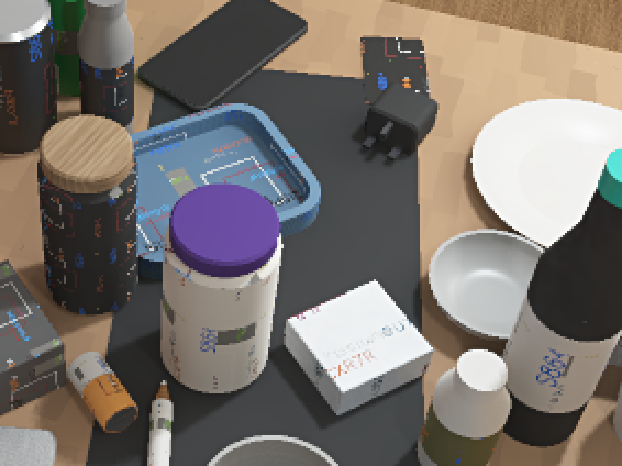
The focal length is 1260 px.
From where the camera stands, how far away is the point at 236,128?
3.308ft

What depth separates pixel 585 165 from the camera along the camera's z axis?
1.020 meters

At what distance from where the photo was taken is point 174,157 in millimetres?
980

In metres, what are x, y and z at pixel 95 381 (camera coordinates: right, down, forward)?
(-0.139, 0.096, 0.808)

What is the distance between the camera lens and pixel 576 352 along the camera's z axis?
30.21 inches

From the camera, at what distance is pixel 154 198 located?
0.949 m

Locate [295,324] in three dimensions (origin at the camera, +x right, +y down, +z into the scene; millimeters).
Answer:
(-11, 61, 853)

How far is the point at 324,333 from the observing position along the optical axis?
2.790 ft

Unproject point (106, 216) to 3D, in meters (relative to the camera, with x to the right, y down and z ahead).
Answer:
(-0.130, -0.010, 0.796)

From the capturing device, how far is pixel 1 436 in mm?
789

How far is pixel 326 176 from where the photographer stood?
0.987m

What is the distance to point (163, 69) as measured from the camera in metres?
1.039
